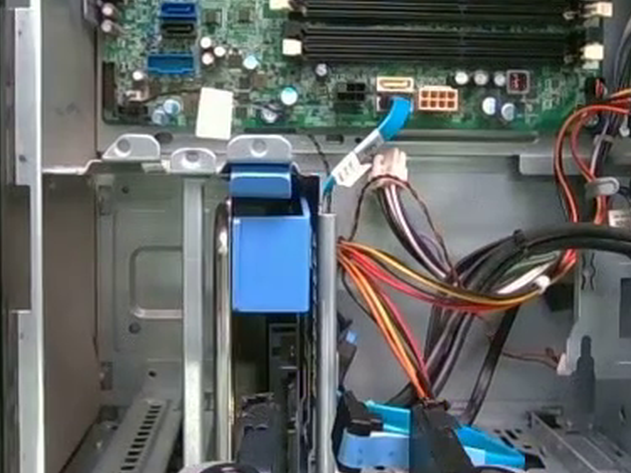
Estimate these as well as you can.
estimated depth of the spot at pixel (620,298): 29.6 cm
estimated depth of the spot at pixel (150,22): 30.8 cm
estimated depth of the spot at pixel (160,460): 26.1 cm
estimated depth of the spot at pixel (574,248): 28.1 cm
estimated depth of the spot at pixel (374,68): 31.8 cm
estimated depth of the spot at pixel (414,90): 31.9 cm
